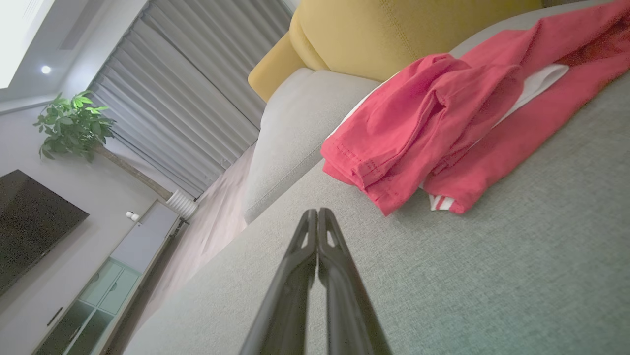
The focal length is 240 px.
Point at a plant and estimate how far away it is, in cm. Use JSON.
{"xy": [74, 125], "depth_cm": 268.9}
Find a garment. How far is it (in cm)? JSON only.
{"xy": [443, 124], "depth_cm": 17.2}
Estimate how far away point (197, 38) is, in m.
3.156
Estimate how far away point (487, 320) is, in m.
0.133
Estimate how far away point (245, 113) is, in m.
3.678
